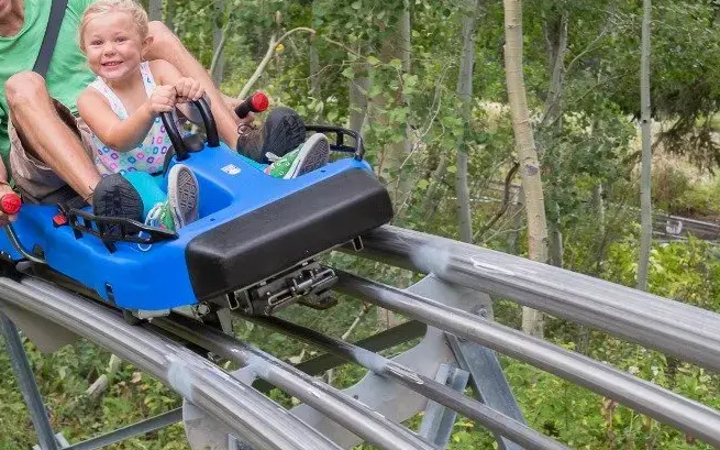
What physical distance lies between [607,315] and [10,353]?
134 inches

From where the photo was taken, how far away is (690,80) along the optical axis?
21.1 metres

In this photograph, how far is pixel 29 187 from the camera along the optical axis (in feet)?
14.6

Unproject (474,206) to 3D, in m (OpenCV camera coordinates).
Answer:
(1.92, -0.32, 23.36)

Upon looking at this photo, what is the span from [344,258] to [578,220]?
11.8 metres

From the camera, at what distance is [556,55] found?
21436 mm

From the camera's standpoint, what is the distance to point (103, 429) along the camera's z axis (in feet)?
25.3

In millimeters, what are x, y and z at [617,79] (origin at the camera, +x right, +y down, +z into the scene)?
(4071, -2305, 21871)

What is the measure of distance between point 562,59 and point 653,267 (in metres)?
3.46

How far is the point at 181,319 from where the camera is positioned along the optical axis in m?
4.51

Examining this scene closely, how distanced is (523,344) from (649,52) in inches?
632

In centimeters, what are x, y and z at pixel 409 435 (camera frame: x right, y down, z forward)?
(11, 46, 304)

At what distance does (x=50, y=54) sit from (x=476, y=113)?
13.2 metres

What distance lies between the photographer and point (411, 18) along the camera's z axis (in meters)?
13.6

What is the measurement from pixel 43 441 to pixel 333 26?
166 inches

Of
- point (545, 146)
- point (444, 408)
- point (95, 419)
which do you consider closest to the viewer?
point (444, 408)

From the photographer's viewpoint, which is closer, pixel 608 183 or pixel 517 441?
pixel 517 441

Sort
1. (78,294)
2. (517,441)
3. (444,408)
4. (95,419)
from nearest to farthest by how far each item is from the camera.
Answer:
(517,441), (444,408), (78,294), (95,419)

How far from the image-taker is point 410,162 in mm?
11552

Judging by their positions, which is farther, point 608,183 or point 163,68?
point 608,183

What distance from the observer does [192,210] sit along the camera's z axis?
13.4 ft

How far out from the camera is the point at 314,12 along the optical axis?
360 inches
